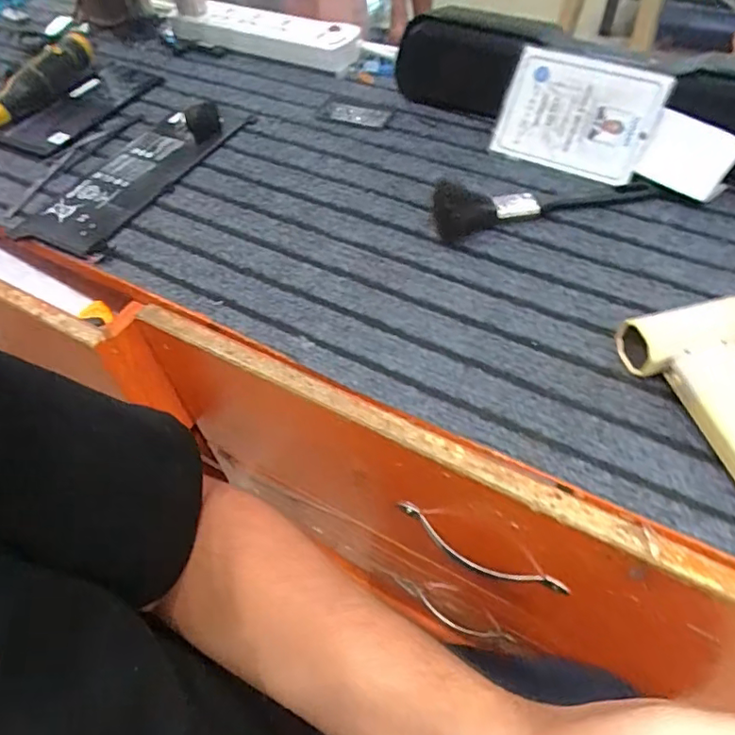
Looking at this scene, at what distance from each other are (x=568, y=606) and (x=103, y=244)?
49.1 cm

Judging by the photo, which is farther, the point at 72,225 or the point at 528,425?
the point at 72,225

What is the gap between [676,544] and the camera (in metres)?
0.317

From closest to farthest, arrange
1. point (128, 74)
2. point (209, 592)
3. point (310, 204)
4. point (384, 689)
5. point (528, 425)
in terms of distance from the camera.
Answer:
point (384, 689) → point (209, 592) → point (528, 425) → point (310, 204) → point (128, 74)

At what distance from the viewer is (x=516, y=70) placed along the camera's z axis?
1.718 ft

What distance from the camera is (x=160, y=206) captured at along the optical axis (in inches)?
20.52

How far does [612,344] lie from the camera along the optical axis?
0.403 meters

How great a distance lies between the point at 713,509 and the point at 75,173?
2.055 feet

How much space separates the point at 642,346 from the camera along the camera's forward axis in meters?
0.371

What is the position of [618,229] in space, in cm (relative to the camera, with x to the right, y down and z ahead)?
(21.4, -11.8, 47.8)

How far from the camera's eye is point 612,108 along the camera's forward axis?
0.499 meters

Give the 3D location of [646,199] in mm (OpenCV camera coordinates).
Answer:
(244, -147, 490)

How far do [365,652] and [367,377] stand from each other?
18.7 centimetres

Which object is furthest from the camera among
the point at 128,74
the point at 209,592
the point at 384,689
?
the point at 128,74

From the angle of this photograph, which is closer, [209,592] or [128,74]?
[209,592]

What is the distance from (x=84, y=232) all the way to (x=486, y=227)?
35.6 centimetres

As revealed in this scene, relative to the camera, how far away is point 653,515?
1.074 ft

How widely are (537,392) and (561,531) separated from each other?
0.305ft

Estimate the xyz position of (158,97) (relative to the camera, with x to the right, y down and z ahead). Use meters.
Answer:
(-0.247, -0.320, 0.650)

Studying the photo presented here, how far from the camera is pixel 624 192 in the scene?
49.9cm

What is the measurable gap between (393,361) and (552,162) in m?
0.279

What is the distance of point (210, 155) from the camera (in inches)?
22.46

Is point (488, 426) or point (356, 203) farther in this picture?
point (356, 203)
